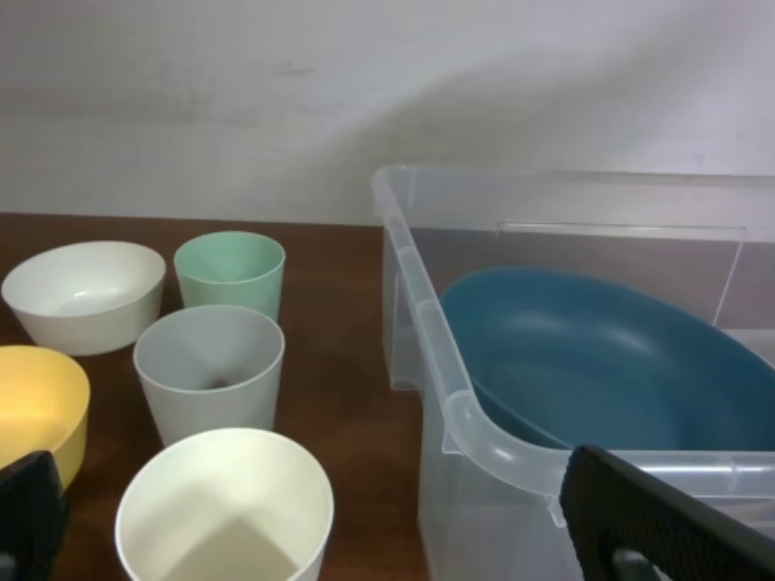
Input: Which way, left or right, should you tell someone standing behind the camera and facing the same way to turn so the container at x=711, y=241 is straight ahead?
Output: right
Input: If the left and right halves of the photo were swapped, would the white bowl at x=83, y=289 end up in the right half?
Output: yes
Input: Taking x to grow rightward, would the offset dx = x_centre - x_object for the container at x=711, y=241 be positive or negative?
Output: negative
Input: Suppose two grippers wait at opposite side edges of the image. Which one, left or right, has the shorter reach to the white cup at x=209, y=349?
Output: left
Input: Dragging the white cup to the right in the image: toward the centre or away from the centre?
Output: toward the centre
